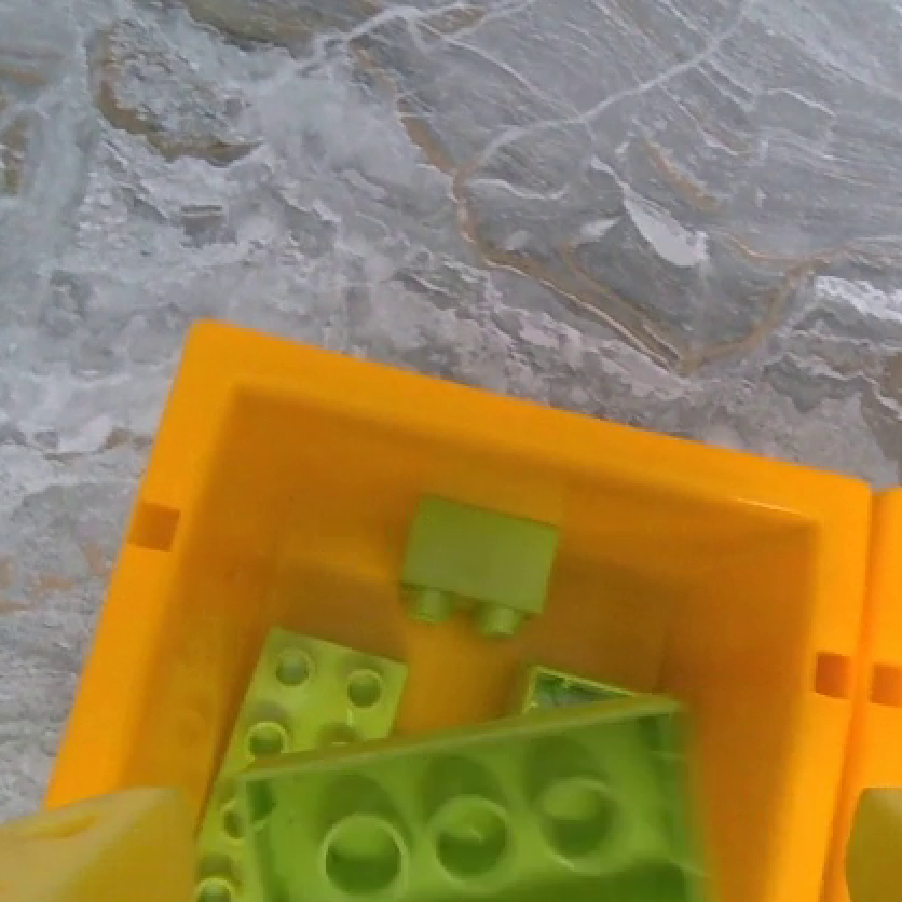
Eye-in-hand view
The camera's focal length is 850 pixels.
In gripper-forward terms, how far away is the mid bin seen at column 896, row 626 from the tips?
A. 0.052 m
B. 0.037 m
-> A
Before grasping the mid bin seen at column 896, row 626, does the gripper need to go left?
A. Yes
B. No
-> B
